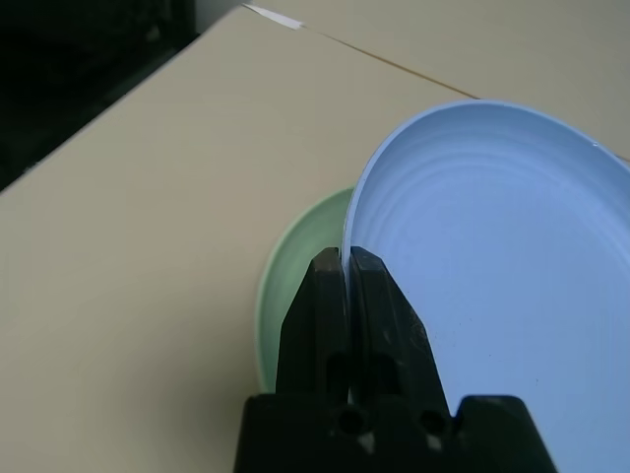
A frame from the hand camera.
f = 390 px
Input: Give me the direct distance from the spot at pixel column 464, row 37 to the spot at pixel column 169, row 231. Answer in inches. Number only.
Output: 15.5
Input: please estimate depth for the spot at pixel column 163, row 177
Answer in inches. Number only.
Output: 9.3
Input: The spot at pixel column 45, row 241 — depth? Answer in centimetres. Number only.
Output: 19.8
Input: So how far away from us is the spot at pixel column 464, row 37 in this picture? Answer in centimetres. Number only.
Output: 43.1
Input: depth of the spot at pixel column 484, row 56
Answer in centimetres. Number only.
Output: 41.4
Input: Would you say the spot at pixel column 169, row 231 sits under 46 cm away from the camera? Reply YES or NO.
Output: YES
